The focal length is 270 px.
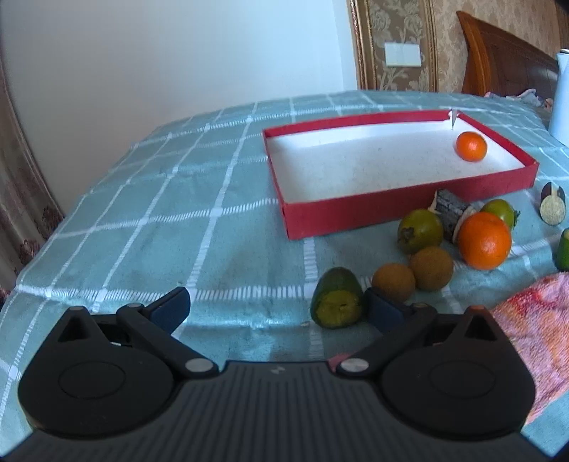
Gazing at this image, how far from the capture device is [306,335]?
0.141 metres

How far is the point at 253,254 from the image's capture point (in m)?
0.201

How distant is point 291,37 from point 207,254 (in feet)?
2.670

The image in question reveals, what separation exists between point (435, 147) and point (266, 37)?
68.0cm

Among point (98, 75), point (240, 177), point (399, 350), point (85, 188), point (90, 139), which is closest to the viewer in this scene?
point (399, 350)

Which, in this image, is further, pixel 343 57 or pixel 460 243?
pixel 343 57

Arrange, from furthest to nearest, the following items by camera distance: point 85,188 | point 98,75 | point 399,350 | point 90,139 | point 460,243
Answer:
point 85,188
point 90,139
point 98,75
point 460,243
point 399,350

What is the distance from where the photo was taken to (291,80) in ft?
2.607

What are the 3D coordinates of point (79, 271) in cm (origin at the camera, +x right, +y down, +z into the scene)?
(-20.3, 4.8, 21.3)

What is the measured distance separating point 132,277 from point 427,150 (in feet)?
1.174

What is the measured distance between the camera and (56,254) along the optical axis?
0.814ft

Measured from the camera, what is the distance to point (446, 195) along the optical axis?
0.556 ft

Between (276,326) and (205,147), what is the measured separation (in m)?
0.346

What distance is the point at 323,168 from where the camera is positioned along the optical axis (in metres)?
0.285

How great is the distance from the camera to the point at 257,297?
0.549 ft

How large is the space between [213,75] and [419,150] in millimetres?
692

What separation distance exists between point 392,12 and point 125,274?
1040 millimetres

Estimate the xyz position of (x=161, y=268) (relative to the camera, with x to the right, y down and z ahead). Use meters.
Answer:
(-0.096, 0.036, 0.204)

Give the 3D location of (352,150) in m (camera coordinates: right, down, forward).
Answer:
(0.093, -0.092, 0.310)

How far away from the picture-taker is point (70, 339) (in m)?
0.065

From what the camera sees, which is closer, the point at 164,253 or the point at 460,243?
the point at 460,243

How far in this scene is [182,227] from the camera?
0.246 m
